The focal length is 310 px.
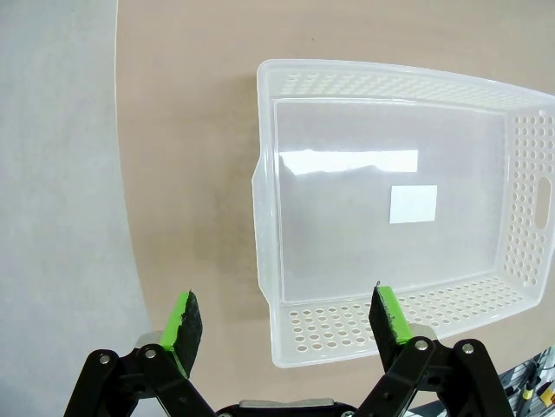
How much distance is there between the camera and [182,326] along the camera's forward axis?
0.12 meters

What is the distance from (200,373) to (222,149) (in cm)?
23.3

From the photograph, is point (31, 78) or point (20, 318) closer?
point (31, 78)

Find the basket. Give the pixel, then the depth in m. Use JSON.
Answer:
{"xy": [266, 217], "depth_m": 0.192}

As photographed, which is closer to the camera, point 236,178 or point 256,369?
point 236,178

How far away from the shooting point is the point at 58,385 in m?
1.16

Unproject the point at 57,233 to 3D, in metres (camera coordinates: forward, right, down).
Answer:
(0.993, -0.836, 0.077)

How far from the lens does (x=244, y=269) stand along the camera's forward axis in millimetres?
278

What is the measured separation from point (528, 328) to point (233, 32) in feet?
1.76

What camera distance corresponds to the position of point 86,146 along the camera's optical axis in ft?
3.06

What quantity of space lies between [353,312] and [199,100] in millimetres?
229

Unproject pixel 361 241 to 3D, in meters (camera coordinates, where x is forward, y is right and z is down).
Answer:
(0.281, 0.077, 0.026)

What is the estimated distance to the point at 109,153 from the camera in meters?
0.95

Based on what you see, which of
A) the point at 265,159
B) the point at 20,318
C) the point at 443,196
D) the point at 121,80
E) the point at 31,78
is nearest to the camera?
the point at 265,159

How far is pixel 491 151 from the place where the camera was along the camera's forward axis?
0.892 ft

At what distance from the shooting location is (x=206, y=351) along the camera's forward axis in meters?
0.30

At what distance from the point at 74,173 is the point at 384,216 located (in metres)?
1.08

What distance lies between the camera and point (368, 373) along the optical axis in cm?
32.0
